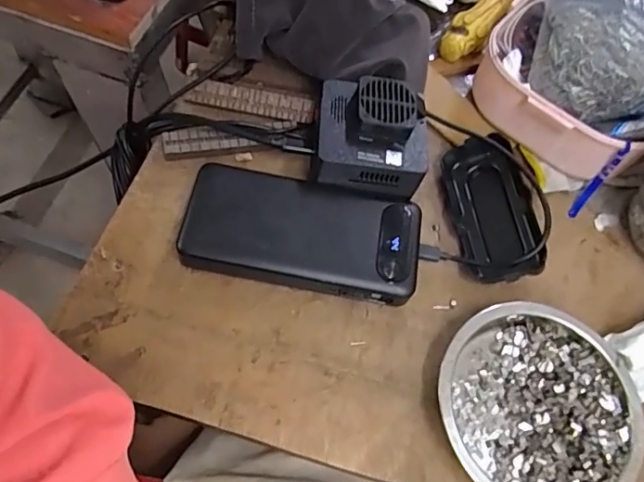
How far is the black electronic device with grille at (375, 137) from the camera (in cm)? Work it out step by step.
Opposite edges: (368, 75), (368, 193)
True size ≈ 8.3 cm
Size in pixels = 193 − 75 = 118 px
Focal length ≈ 520 px
Distance from the camera = focal length × true size ÷ size in pixels = 520 × 8.3 ÷ 118 = 36.6 cm
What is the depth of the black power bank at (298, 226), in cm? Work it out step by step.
Opposite edges: (185, 211), (417, 256)
True size ≈ 15.8 cm
Size in pixels = √((417 − 185)² + (256 − 211)²) = 236 px
Distance from the camera = focal length × true size ÷ size in pixels = 520 × 15.8 ÷ 236 = 34.8 cm
